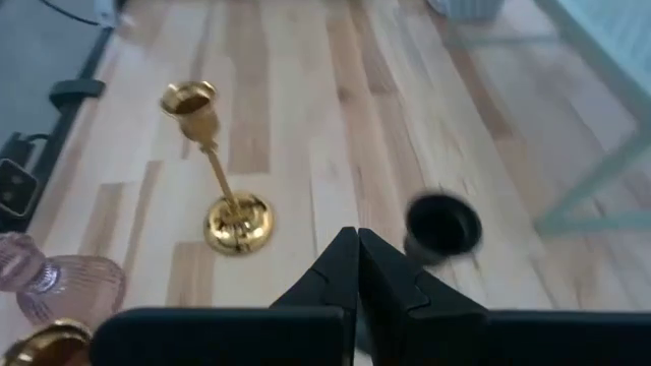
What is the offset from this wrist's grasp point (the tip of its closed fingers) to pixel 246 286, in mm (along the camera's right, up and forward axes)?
(-80, -70, 178)

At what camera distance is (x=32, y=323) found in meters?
0.262

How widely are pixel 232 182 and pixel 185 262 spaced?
9.2 cm

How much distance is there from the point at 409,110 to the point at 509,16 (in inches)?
11.83

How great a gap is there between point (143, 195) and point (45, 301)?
4.59 inches

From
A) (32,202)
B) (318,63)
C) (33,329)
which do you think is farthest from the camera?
(318,63)

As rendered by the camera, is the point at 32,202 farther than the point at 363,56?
No

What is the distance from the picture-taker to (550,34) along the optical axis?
1.709ft

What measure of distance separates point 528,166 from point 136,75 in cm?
49.9

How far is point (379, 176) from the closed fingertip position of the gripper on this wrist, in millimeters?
253

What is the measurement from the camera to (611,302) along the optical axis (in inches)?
11.37

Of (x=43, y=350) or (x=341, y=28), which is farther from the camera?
(x=341, y=28)

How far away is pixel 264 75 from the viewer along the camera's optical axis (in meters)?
0.442

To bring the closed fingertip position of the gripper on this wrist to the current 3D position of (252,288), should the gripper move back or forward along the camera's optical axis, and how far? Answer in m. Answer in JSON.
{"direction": "forward", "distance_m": 0.177}

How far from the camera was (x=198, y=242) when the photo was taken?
0.308 meters

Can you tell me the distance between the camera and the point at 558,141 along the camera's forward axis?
39.4 centimetres

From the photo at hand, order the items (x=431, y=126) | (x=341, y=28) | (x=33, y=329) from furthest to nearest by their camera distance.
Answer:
(x=341, y=28) → (x=431, y=126) → (x=33, y=329)

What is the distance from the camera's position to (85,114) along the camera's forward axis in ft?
1.290

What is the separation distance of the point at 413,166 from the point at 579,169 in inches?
7.48

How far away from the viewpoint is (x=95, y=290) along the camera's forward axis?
0.919ft

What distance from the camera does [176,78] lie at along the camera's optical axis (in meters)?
0.434

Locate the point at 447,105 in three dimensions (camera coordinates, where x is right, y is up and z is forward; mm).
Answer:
(155, 101, 422)

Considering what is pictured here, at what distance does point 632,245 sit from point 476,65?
0.939ft

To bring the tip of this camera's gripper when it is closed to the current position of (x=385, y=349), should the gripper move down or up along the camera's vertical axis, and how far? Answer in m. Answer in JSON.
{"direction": "down", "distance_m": 0.017}

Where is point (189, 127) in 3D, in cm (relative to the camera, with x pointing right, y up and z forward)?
(-8.1, 3.4, 19.6)

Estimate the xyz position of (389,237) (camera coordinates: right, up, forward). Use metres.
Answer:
(0.060, -0.051, 0.317)

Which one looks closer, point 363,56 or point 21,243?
point 21,243
